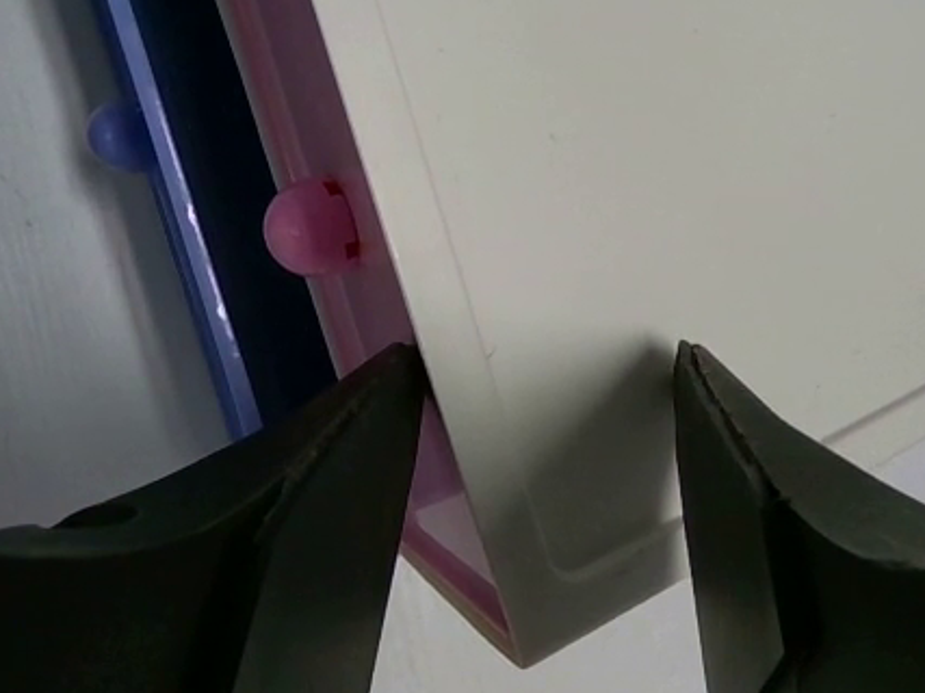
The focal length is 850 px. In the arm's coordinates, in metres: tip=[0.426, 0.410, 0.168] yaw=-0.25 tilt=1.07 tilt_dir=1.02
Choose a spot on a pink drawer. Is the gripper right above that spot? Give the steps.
Pink drawer: pixel (367, 321)
Going straight down, the gripper lands at: (545, 362)
Gap right in the picture ≈ -0.024 m
Gap up in the picture ≈ 0.007 m
Picture right, in the arm's axes = (cos(yaw), sin(yaw)) = (cos(-0.25), sin(-0.25)) = (0.969, -0.247)
Picture up, in the arm's axes = (-sin(yaw), cos(yaw)) = (0.247, 0.969)
Move = gap right * picture right + gap up * picture up = -0.024 * (0.969, -0.247) + 0.007 * (0.247, 0.969) = (-0.022, 0.013) m
Goal = tip + move = (0.426, 0.410) + (-0.022, 0.013) = (0.404, 0.423) m
Length of the move = sqrt((-0.022)^2 + 0.013^2) = 0.026 m
Lined up (within 0.02 m)? 0.026 >= 0.02, so no
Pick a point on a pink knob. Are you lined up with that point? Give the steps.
Pink knob: pixel (308, 224)
Going straight down, the gripper lands at: (545, 362)
Gap right in the picture ≈ -0.037 m
Gap up in the picture ≈ 0.024 m
Picture right, in the arm's axes = (cos(yaw), sin(yaw)) = (cos(-0.25), sin(-0.25)) = (0.969, -0.247)
Picture up, in the arm's axes = (-sin(yaw), cos(yaw)) = (0.247, 0.969)
Move = gap right * picture right + gap up * picture up = -0.037 * (0.969, -0.247) + 0.024 * (0.247, 0.969) = (-0.030, 0.032) m
Goal = tip + move = (0.426, 0.410) + (-0.030, 0.032) = (0.396, 0.442) m
Length of the move = sqrt((-0.030)^2 + 0.032^2) = 0.044 m
Lined up (within 0.02 m)? 0.044 >= 0.02, so no
